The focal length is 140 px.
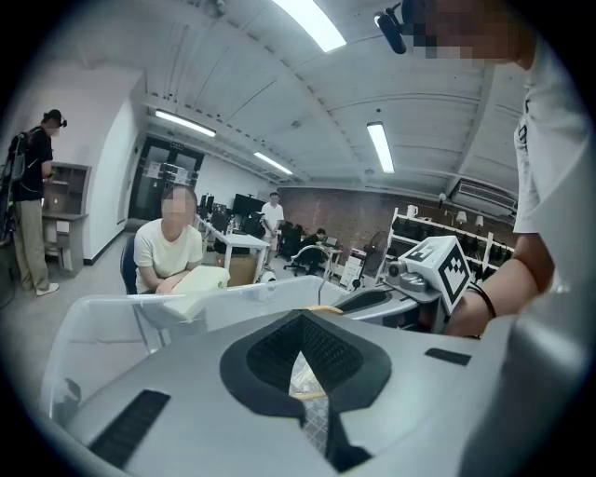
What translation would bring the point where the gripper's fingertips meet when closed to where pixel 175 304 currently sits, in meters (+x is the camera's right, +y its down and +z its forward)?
(-0.222, 0.064, 0.084)

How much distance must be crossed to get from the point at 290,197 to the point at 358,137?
311.3 centimetres

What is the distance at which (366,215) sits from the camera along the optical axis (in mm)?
3167

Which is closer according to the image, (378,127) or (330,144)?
(378,127)

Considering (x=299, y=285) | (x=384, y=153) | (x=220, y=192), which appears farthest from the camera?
(x=220, y=192)

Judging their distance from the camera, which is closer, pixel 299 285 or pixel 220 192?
pixel 299 285

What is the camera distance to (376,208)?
301.9 centimetres

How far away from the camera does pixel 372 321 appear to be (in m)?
0.130

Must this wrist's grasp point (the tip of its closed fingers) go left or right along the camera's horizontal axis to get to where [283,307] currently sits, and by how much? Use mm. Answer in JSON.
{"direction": "left", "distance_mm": 41}

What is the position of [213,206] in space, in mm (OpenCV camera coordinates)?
(-1469, -594, 2308)

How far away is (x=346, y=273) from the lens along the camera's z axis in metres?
2.905

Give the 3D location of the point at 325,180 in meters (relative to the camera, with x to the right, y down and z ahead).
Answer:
(0.926, -1.774, 3.988)

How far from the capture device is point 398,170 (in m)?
2.292

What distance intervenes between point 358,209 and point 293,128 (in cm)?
235.8

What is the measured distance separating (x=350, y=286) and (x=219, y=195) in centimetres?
428.1

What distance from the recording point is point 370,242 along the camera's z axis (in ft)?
9.863

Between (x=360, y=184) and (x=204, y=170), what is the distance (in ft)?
14.021

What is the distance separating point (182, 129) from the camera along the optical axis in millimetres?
2142

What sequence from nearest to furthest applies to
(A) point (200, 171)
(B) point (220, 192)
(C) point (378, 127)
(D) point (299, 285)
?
(D) point (299, 285) → (C) point (378, 127) → (A) point (200, 171) → (B) point (220, 192)

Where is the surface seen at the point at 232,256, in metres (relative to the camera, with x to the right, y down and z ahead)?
(-0.776, 0.220, 1.654)

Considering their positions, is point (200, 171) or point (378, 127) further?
point (200, 171)

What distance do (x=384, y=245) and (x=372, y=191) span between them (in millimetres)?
1307

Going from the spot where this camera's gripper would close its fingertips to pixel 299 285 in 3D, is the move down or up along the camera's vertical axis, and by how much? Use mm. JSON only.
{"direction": "down", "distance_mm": 97}

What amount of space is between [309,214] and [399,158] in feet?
9.042

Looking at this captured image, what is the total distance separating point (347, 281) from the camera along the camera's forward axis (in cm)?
285.0

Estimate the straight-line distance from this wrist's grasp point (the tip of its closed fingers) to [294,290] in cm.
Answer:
33.0

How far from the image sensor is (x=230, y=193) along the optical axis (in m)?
4.040
